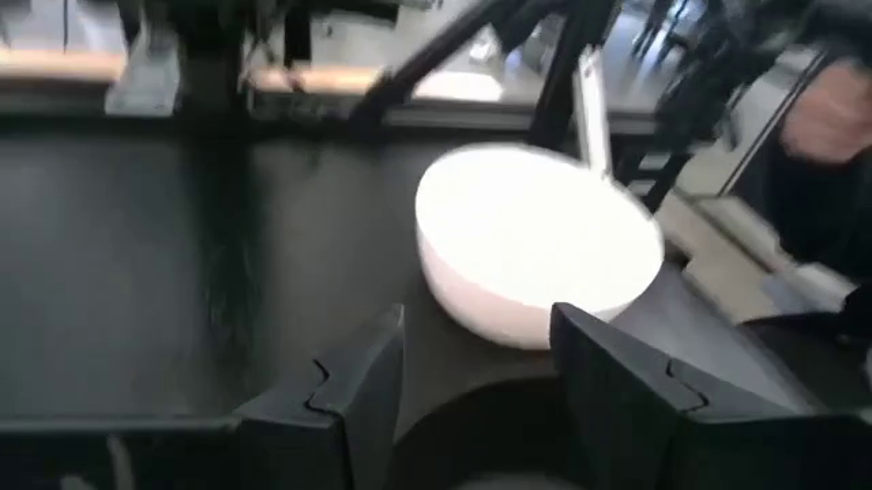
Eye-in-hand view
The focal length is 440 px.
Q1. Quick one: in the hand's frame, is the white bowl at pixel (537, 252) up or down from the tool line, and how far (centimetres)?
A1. down by 6.6 centimetres

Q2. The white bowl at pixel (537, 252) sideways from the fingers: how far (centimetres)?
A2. right by 6.6 centimetres

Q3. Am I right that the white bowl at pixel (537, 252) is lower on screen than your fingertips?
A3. no

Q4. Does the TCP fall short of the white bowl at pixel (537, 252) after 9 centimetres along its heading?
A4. yes

